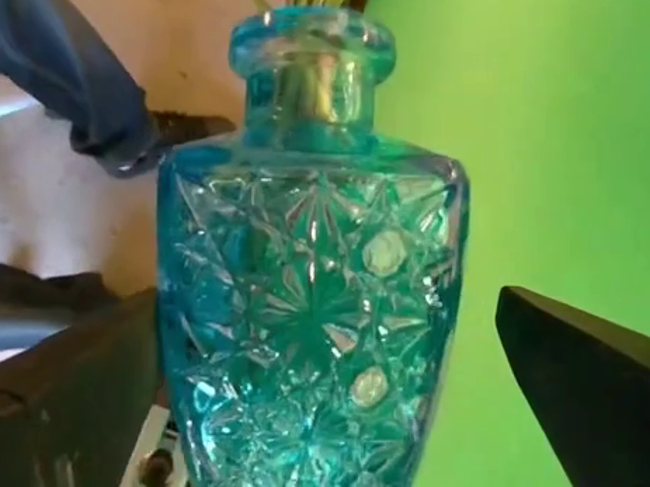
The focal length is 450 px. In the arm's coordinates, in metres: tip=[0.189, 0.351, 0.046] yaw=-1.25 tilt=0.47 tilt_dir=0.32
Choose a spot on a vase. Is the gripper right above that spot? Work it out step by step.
Vase: pixel (313, 211)
Where the gripper would land: (341, 311)
Offset right in the picture: about -0.007 m
Offset up in the picture: about 0.019 m
Picture right, in the arm's axes = (cos(yaw), sin(yaw)) = (cos(-1.25), sin(-1.25)) = (0.315, -0.949)
Picture up, in the arm's axes = (-sin(yaw), cos(yaw)) = (0.949, 0.315)
Move = offset right * picture right + offset up * picture up = -0.007 * (0.315, -0.949) + 0.019 * (0.949, 0.315) = (0.016, 0.013) m
New position = tip + move = (0.189, 0.351) + (0.016, 0.013) = (0.205, 0.364) m
Length of the move = sqrt(0.016^2 + 0.013^2) = 0.021 m
Lined up (within 0.02 m)? 0.021 >= 0.02, so no
